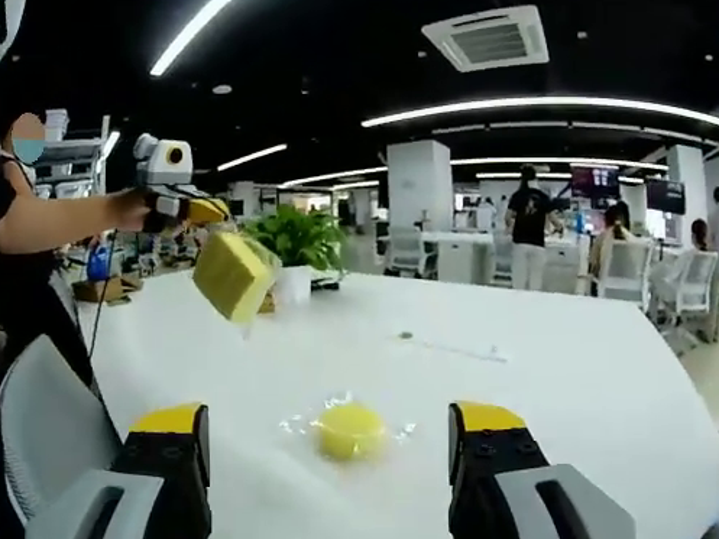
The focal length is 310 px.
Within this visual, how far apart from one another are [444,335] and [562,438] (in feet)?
1.322

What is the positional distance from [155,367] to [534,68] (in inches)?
157.78

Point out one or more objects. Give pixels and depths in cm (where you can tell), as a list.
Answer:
- potted plant (297, 242): 91.6 cm
- white table (543, 411): 36.3 cm
- white chair (51, 422)
- square yellow silicone block (235, 276): 30.1 cm
- round yellow block (350, 428): 32.1 cm

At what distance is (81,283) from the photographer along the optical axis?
0.989m

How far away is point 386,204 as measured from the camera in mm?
5891

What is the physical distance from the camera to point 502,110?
4.146m

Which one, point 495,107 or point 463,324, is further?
point 495,107

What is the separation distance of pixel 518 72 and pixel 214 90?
3699 millimetres

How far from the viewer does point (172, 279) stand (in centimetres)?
148.1

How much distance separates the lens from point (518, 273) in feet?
8.759

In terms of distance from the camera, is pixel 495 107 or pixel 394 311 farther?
pixel 495 107

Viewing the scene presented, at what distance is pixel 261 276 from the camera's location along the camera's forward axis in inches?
11.75

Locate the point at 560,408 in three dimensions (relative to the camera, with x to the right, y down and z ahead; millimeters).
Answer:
(315, 207, 359)

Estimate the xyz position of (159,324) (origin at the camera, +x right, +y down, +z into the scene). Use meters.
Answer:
(-0.596, 0.167, 0.768)

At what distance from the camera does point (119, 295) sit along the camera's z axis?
3.515 feet

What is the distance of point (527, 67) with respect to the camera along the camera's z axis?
2.492 meters

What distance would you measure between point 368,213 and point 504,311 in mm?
5199

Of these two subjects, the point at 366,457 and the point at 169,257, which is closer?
the point at 366,457
